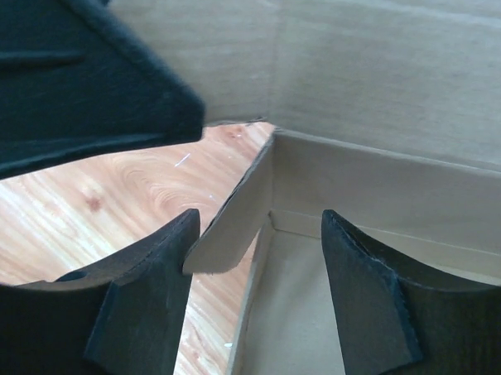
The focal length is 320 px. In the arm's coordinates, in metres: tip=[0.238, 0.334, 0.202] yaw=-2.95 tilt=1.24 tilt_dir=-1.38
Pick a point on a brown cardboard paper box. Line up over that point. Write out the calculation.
Brown cardboard paper box: at (391, 81)
Going straight down, the gripper lands at: (254, 258)
Error right in the image ≈ 0.039 m
Error up in the image ≈ 0.018 m
Image right, in the arm's axes = (cos(yaw), sin(yaw)) = (cos(-2.95), sin(-2.95)) = (-0.982, -0.190)
Image up, in the arm's axes = (-sin(yaw), cos(yaw)) = (0.190, -0.982)
Move = error right * image right + error up * image up = 0.039 * (-0.982, -0.190) + 0.018 * (0.190, -0.982) = (-0.035, -0.025) m
Target = tip + move = (0.238, 0.334) + (-0.035, -0.025) = (0.203, 0.309) m
Length of the move = sqrt((-0.035)^2 + (-0.025)^2) = 0.043 m
Lined up before moving (within 0.02 m)? 0.043 >= 0.02, so no
